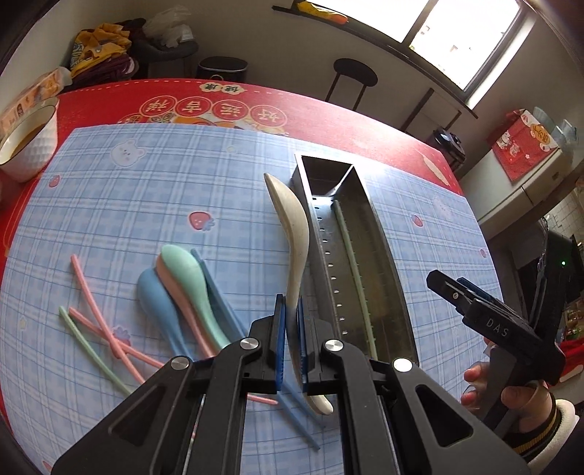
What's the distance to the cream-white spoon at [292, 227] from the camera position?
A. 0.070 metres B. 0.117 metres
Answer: B
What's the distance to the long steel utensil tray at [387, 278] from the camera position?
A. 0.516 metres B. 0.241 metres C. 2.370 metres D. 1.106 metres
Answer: B
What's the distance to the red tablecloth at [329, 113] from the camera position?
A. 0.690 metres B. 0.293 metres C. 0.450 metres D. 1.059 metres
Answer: C
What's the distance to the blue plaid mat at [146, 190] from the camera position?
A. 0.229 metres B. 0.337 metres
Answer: A
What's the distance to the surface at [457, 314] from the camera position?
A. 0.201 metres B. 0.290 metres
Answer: B
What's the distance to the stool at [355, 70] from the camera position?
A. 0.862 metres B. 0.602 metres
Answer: A
